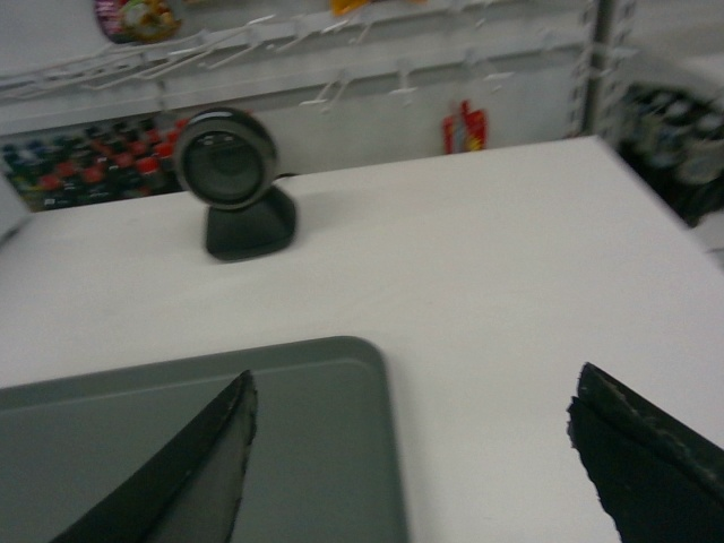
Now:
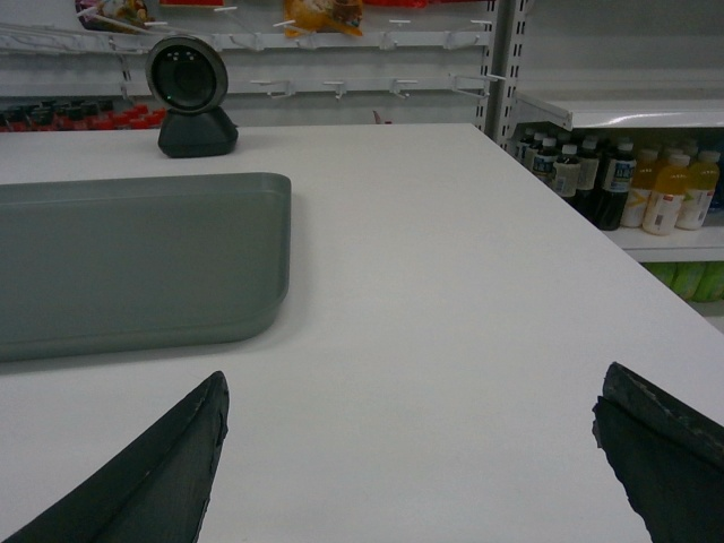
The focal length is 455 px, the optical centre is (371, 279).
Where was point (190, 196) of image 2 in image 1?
[253, 375]
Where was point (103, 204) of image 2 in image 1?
[145, 401]
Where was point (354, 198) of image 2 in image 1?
[478, 359]
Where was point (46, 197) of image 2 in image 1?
[77, 392]
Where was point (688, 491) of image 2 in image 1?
on the gripper
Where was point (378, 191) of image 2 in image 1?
[509, 336]
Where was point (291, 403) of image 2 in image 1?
out of view
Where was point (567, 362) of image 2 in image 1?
out of view
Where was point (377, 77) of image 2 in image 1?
[447, 47]
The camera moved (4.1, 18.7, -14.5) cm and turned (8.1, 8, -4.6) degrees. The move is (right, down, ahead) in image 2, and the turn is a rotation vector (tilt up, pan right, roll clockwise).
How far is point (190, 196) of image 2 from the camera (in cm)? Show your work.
Same point in image 1: (253, 375)
Lens distortion: small
With the camera's turn undone = (253, 375) rotated by (-8.1, -8, 4.6) degrees = (165, 438)
Parallax in y = 438 - 196 = 242 px
Pixels from centre = 438 - 279 = 159 px
Depth = (focal length * move down - pixels from centre * move ahead) / parallax = (455 * 18.7 - 159 * (-14.5)) / 242 = (8508.5 - (-2305.5)) / 242 = 10814 / 242 = 44.7 cm
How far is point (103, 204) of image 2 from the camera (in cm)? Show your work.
Same point in image 1: (145, 401)
Lens distortion: small
With the camera's turn undone = (145, 401) rotated by (-8.1, -8, 4.6) degrees = (31, 463)
Parallax in y = 463 - 204 = 259 px
Pixels from centre = 463 - 279 = 184 px
Depth = (focal length * move down - pixels from centre * move ahead) / parallax = (455 * 18.7 - 184 * (-14.5)) / 259 = (8508.5 - (-2668)) / 259 = 11176.5 / 259 = 43.2 cm
